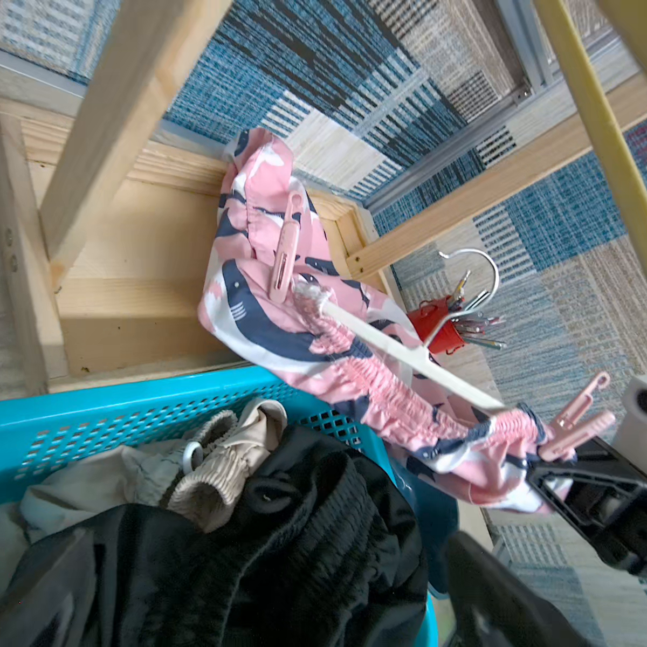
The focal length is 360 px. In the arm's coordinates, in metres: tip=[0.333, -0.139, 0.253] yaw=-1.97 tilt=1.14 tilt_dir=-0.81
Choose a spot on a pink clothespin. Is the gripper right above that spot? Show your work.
Pink clothespin: at (571, 434)
Spot straight below the gripper: (93, 526)
Error right in the picture: about 0.323 m
Error up in the picture: about 0.063 m
Picture right, in the arm's axes = (cos(yaw), sin(yaw)) = (cos(-1.97), sin(-1.97)) = (-0.389, -0.921)
Picture up, in the arm's axes = (-sin(yaw), cos(yaw)) = (0.921, -0.389)
Move = error right * picture right + error up * picture up = 0.323 * (-0.389, -0.921) + 0.063 * (0.921, -0.389) = (-0.068, -0.322) m
Goal = tip + move = (0.333, -0.139) + (-0.068, -0.322) = (0.265, -0.461) m
Distance to move = sqrt((-0.068)^2 + (-0.322)^2) = 0.329 m
Lined up (within 0.02 m)? 0.329 >= 0.02, so no
